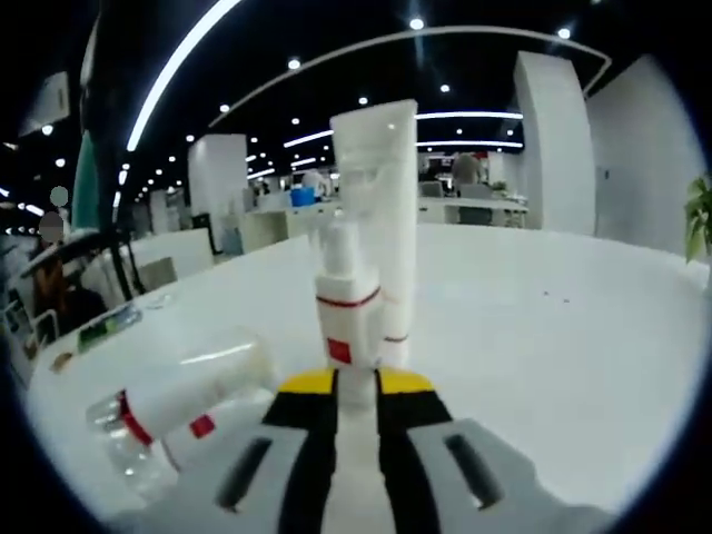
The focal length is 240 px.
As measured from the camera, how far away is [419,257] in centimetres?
44.0

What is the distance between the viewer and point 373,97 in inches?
135.00

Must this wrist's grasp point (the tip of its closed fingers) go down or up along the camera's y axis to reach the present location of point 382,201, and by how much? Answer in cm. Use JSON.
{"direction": "up", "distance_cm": 9.1}

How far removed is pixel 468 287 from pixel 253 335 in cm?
27.3

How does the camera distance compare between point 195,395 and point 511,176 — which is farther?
point 511,176

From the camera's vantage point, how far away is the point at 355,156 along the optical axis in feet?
0.427

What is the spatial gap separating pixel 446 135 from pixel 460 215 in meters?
3.539

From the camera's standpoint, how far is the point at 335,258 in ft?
0.355

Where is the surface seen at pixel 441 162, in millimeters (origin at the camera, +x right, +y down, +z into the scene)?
(1762, -2126, 4279)

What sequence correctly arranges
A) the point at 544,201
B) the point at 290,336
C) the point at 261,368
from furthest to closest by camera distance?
1. the point at 544,201
2. the point at 290,336
3. the point at 261,368

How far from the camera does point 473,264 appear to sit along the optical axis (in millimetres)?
374

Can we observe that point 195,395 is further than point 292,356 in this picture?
No

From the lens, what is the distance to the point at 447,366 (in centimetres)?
15.9

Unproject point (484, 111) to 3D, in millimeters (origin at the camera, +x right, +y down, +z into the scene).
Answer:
(2545, -3049, 3350)

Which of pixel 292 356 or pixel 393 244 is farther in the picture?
pixel 292 356

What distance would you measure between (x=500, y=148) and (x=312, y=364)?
6528 mm

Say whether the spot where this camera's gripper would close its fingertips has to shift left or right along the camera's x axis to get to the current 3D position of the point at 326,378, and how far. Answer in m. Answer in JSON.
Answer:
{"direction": "left", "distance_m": 0.024}

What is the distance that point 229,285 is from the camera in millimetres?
378

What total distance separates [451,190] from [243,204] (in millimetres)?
3666

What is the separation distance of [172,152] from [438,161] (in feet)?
19.434

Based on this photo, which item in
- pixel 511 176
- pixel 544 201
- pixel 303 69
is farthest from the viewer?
pixel 511 176

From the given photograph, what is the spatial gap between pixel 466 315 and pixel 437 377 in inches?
3.90

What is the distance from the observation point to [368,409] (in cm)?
12.9

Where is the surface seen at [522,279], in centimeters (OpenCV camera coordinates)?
(24.9, 2.2, 28.4)

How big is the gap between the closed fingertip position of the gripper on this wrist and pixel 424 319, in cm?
11.7

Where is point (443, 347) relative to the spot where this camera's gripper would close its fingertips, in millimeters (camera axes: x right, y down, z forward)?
(64, 16, 54)

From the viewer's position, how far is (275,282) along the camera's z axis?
1.238 ft
